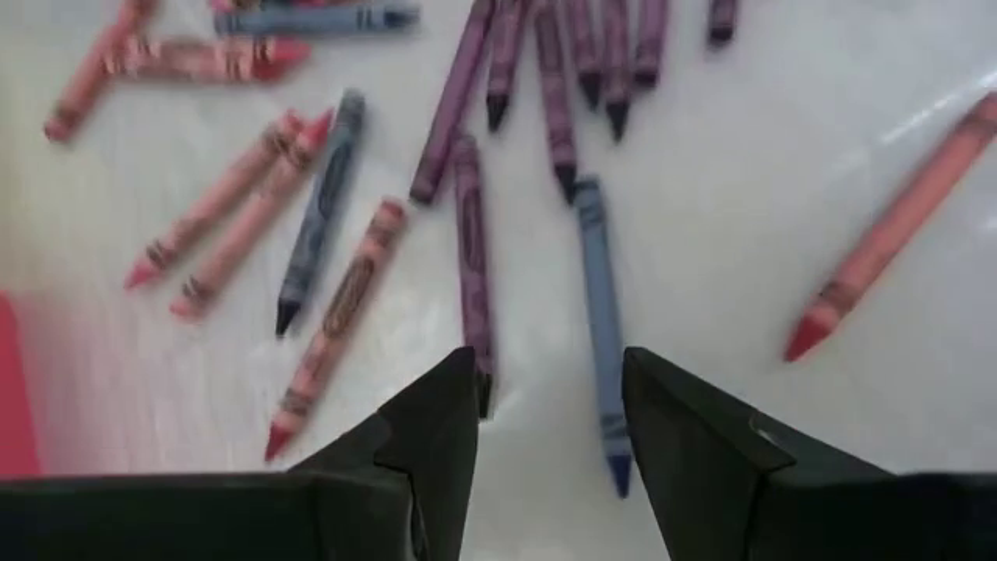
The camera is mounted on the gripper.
Suppose the picture is spun 180°: on which side of the blue crayon at pixel (306, 256) does the purple crayon at pixel (465, 64) land, right or left? left
Would the blue crayon at pixel (306, 256) be cut away before the middle if you cropped the photo bit by bit from its left side? yes
